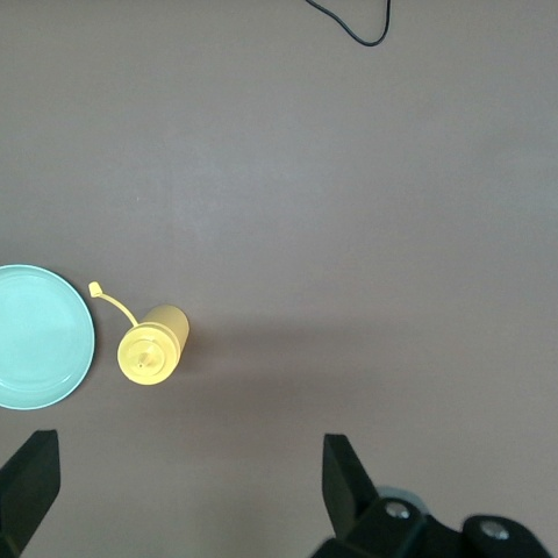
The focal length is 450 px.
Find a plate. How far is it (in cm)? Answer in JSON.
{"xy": [21, 334], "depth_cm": 61.8}
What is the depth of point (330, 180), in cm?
61.0
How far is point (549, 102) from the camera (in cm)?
60.2
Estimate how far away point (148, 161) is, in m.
0.608
